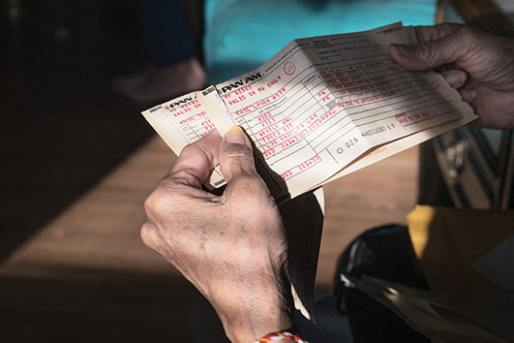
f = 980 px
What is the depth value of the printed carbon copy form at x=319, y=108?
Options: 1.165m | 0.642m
0.642m
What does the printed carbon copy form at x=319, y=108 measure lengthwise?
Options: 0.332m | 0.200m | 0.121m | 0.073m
0.200m
